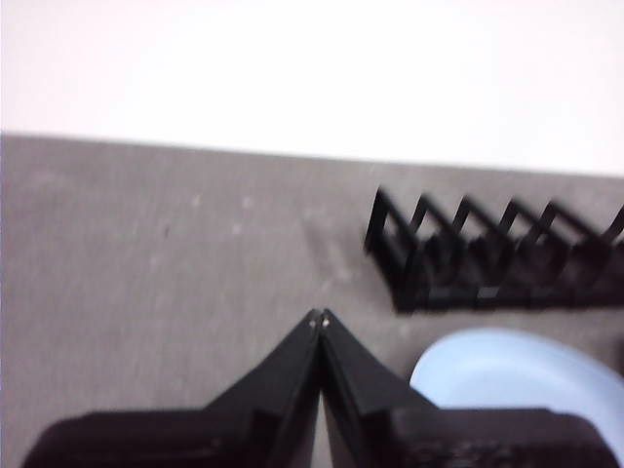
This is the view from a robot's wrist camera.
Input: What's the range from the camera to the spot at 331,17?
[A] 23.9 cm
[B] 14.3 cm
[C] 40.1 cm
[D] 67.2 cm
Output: D
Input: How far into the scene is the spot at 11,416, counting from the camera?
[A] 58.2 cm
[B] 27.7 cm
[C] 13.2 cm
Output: B
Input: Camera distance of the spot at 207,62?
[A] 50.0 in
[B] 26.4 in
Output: B
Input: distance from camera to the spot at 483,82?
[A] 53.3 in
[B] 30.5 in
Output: B
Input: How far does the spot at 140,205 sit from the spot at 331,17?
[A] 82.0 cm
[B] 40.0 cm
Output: B
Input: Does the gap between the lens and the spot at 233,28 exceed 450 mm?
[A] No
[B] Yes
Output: B
